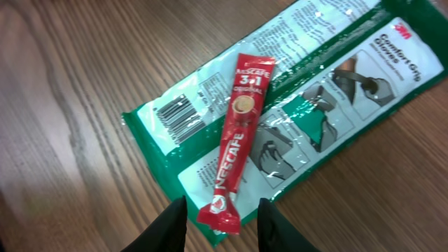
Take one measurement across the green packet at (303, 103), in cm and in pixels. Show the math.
True size ≈ 13.0 cm
Opposite edges: (253, 32), (337, 152)
Size in the image = √((337 - 253)² + (152 - 32)²) = 146 px
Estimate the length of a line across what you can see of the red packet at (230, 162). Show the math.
True size ≈ 14.7 cm
Opposite edges: (217, 230), (253, 56)
Size in the image = √((253 - 217)² + (230 - 56)²) = 178 px
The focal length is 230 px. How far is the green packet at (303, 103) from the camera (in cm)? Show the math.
Distance from the camera = focal length · true size / size in the image = 230 · 13.0 / 146 = 20.5 cm
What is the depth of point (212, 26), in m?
0.23
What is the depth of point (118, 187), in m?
0.21
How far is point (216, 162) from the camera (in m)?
0.19
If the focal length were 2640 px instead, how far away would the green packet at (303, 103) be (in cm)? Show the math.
Distance from the camera = focal length · true size / size in the image = 2640 · 13.0 / 146 = 235.1 cm
